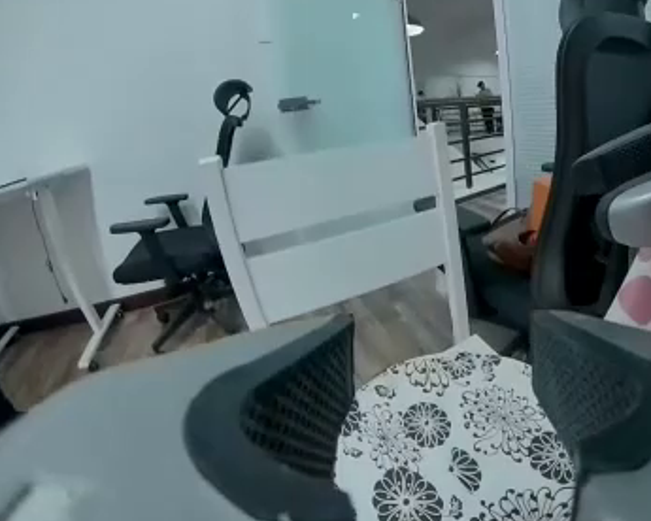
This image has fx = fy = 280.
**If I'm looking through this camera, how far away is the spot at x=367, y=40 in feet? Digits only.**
4.9

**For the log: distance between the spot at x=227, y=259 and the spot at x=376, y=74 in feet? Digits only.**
5.7

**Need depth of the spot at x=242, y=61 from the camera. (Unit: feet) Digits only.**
4.8

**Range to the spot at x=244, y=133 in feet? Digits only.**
5.4

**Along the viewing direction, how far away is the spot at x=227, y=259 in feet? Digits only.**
1.3

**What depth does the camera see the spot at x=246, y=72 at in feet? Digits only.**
4.9

